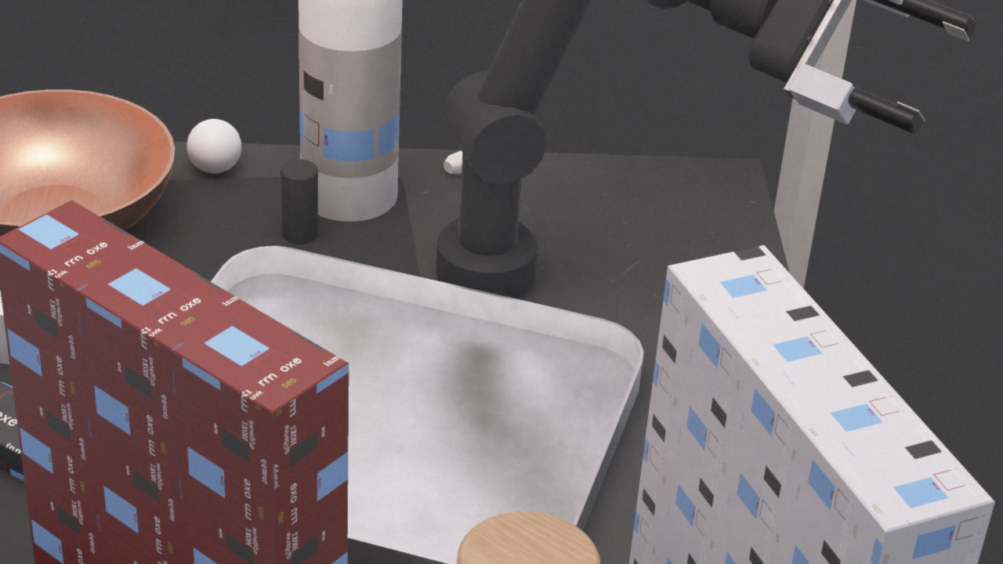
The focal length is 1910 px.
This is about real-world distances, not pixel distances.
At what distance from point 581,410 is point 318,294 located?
223 mm

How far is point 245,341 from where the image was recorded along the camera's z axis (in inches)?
35.96

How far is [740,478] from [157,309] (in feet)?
0.96

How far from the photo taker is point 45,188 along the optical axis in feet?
4.85

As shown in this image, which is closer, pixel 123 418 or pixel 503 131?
pixel 123 418

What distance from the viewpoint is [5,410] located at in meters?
1.24

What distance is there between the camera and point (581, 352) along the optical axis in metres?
1.35

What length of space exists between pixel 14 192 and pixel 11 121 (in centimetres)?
6.0

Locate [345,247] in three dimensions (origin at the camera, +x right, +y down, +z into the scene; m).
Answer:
(-0.118, -0.026, 1.443)

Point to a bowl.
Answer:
[80,156]

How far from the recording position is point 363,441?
4.140 feet

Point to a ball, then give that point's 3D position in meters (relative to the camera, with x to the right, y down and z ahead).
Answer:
(214,146), at (-0.224, -0.106, 1.487)

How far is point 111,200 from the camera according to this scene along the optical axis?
146.9cm

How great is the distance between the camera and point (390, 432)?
4.168 feet

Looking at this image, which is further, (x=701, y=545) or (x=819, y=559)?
(x=701, y=545)

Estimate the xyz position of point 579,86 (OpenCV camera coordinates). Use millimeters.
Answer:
(142, -357, 3481)

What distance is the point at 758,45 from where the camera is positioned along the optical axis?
1.51 m

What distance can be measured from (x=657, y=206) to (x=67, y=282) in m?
0.67

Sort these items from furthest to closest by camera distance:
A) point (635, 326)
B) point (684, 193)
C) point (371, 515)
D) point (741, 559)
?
point (684, 193), point (635, 326), point (371, 515), point (741, 559)
